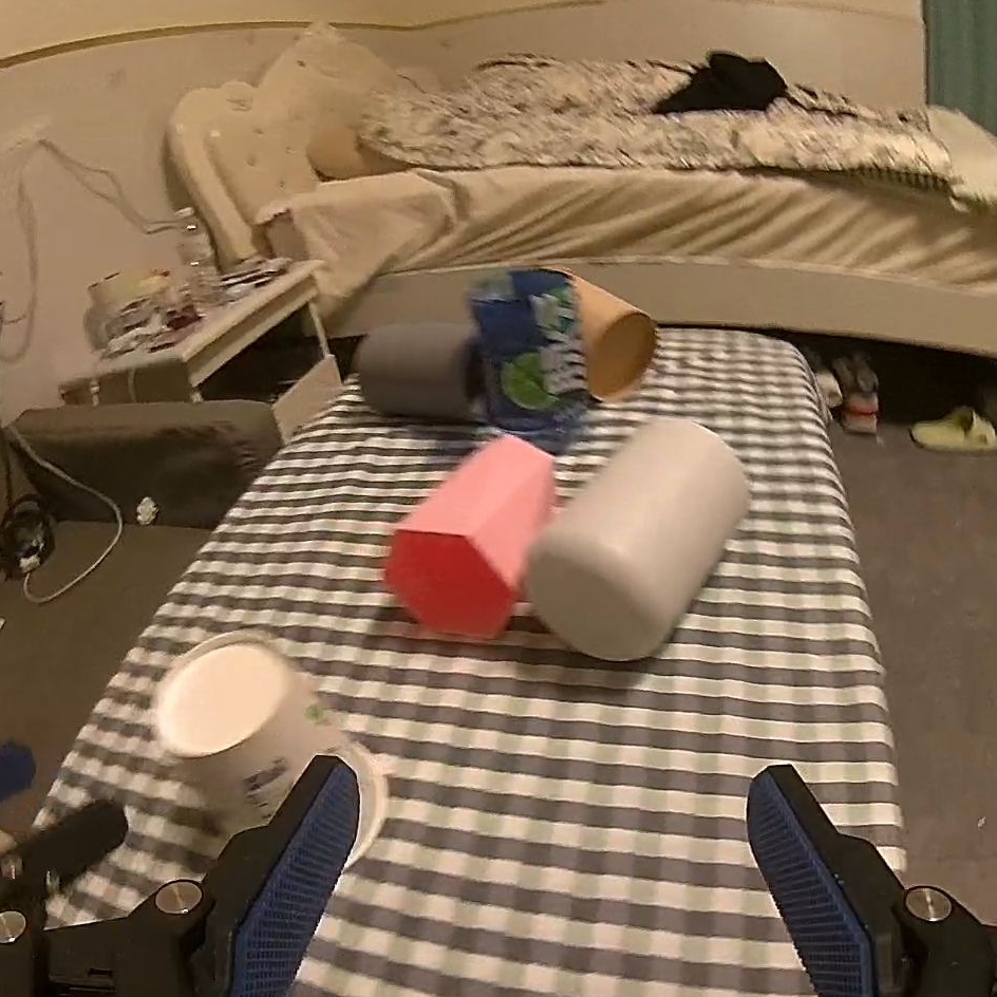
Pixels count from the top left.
For reaching the light grey cup @ <635, 547>, does the blue can @ <523, 308> go up or down in the picture?
Options: up | down

down

In terms of width, is the light grey cup @ <635, 547> smaller than 0.04 m?
Options: Yes | No

No

Taking the blue can @ <523, 308> as the fixed target, in which direction, right or left, must the paper cup @ <241, 718> travel within the frame?
Options: left | right

right

The pink cup @ <458, 551> doesn't move. Which way, right or left, does the paper cup @ <241, 718> need to travel in the image to reach it?
Options: left | right

right

To be at the paper cup @ <241, 718>, must the blue can @ <523, 308> go farther from the camera or closer to it?
Options: farther | closer

closer

Using the pink cup @ <458, 551> as the baseline, is the paper cup @ <241, 718> closer to the camera or farther from it?
Options: farther | closer

closer

Left or right: which way does the paper cup @ <241, 718> travel to reach the light grey cup @ <635, 547> in this shot?
Options: right | left

right

